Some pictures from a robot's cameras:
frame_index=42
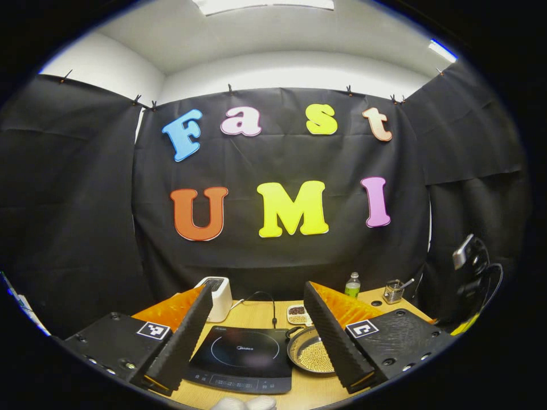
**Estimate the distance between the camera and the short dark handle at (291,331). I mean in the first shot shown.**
roughly 17.3 inches

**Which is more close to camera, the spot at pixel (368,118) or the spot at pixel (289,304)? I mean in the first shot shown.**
the spot at pixel (289,304)

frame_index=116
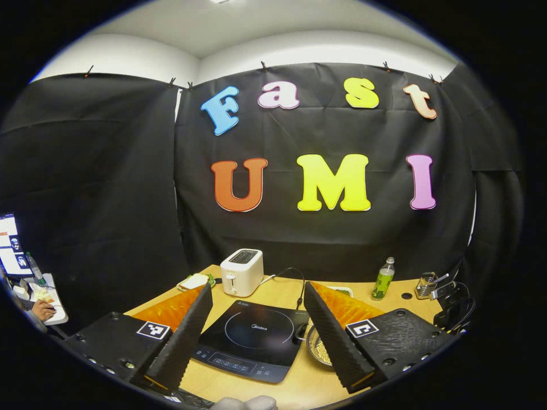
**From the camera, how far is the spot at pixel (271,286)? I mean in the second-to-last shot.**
roughly 30.9 inches

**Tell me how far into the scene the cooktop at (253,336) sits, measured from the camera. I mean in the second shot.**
roughly 13.6 inches

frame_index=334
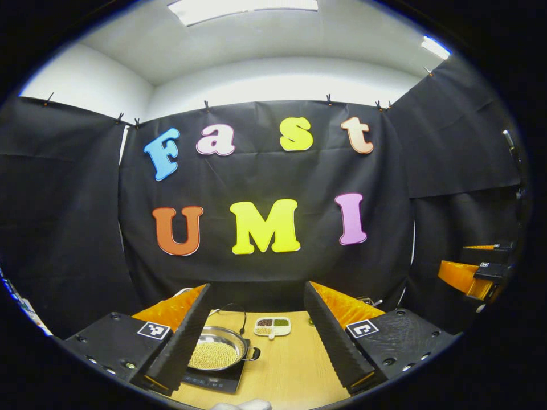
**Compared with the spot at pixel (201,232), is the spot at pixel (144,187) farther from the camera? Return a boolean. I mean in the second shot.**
false

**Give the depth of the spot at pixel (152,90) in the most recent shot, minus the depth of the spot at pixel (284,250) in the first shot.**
17.6 inches

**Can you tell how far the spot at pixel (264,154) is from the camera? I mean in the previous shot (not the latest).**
roughly 32.3 inches

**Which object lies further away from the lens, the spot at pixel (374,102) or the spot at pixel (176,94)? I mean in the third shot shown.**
the spot at pixel (176,94)

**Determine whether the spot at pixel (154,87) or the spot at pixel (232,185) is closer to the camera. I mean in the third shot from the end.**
the spot at pixel (232,185)

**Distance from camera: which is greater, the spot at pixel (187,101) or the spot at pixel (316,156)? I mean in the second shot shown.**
the spot at pixel (187,101)

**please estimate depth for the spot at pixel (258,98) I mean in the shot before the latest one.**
roughly 31.5 inches

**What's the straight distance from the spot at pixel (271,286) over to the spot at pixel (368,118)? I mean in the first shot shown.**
roughly 46.2 inches

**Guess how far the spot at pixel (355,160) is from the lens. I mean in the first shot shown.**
roughly 33.1 inches

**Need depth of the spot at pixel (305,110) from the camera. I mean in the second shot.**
roughly 29.5 inches

